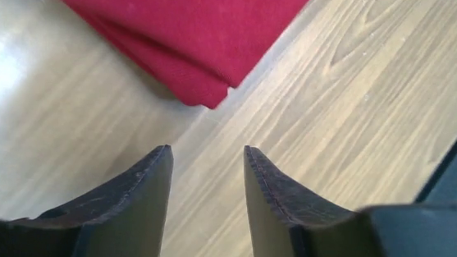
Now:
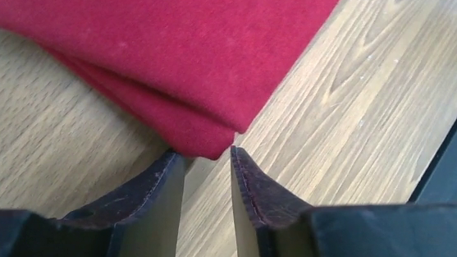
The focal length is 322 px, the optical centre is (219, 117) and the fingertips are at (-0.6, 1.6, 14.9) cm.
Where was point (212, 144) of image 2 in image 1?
[207, 94]
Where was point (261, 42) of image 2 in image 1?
[249, 10]
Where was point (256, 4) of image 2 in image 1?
out of view
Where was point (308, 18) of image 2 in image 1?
out of view
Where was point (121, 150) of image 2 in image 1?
[137, 99]
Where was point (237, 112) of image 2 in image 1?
[230, 68]
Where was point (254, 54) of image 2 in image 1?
[243, 19]
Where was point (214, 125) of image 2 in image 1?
[209, 77]
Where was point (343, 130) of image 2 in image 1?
[346, 103]
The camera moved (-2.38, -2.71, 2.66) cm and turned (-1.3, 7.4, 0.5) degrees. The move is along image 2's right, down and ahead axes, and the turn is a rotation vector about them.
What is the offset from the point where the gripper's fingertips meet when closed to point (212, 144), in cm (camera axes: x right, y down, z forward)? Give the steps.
Same point in image 1: (207, 94)
Lens distortion: small
Corrected for the turn = (207, 94) rotated by (1.3, -7.4, -0.5) degrees = (165, 87)
Disparity in y = 87 - 144 = -57 px
Pixels from centre = 87 - 117 = -30 px
Depth = (focal length * move down - pixels from centre * move ahead) / disparity = (322 * (-2.71) - (-30) * 2.66) / (-57) = (-872.62 - (-79.8)) / (-57) = -792.82 / (-57) = 13.9 cm
Right of the camera = (x - centre x) * depth / focal length = (212 - 219) * 13.9 / 322 = -0.3 cm
Down from the camera = (y - centre y) * depth / focal length = (144 - 117) * 13.9 / 322 = 1.2 cm
From the fingertips = (right, down, depth) - fingertips = (-0.3, 1.2, 13.9) - (-0.6, 1.6, 14.9) = (0.3, -0.4, -1.0) cm
Is that point where the fingertips would close? maybe
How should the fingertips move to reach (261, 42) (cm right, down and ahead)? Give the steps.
Same point in image 1: (249, 10)
Lens distortion: small
Corrected for the turn = (249, 10) rotated by (1.3, -7.4, -0.5) degrees = (206, 2)
Disparity in x = 206 - 261 = -55 px
Pixels from centre = 206 - 219 = -13 px
Depth = (focal length * move right - pixels from centre * move ahead) / disparity = (322 * (-2.38) - (-13) * 2.66) / (-55) = (-766.36 - (-34.58)) / (-55) = -731.78 / (-55) = 13.3 cm
Right of the camera = (x - centre x) * depth / focal length = (261 - 219) * 13.3 / 322 = 1.7 cm
Down from the camera = (y - centre y) * depth / focal length = (42 - 117) * 13.3 / 322 = -3.1 cm
From the fingertips = (right, down, depth) - fingertips = (1.7, -3.1, 13.3) - (-0.6, 1.6, 14.9) = (2.3, -4.7, -1.6) cm
Is that point where the fingertips would close? no
